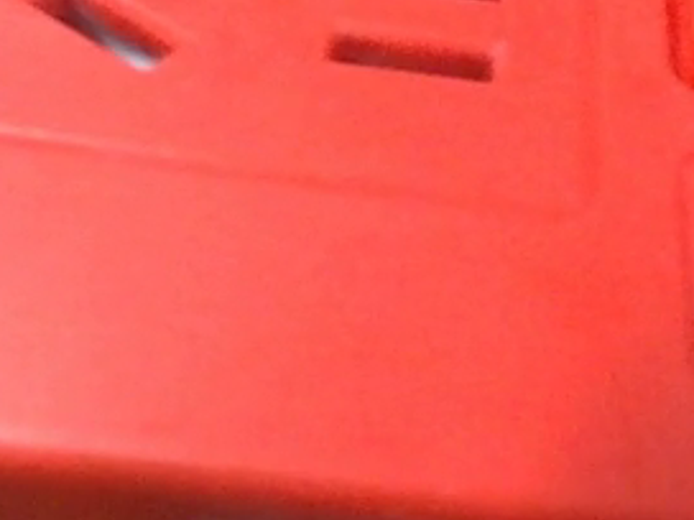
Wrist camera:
<question>Camera distance of point x=133, y=485?</question>
<answer>Close to 3.4 cm.</answer>
<question>Find the distance between point x=236, y=447 and the camera.</question>
<answer>Estimated at 3.4 cm.</answer>
<question>Tell me the distance from the camera to point x=271, y=105.</question>
<answer>Estimated at 4.5 cm.</answer>
<question>Distance of point x=340, y=419 from camera < 7 cm?</question>
<answer>yes</answer>
<question>How far away does point x=330, y=144 sit from the point where this was shot?</question>
<answer>About 4.3 cm.</answer>
<question>distance from camera to point x=631, y=65?</question>
<answer>4.7 cm.</answer>
<question>Tell me the distance from the viewpoint to point x=600, y=159.</question>
<answer>Maybe 4.3 cm.</answer>
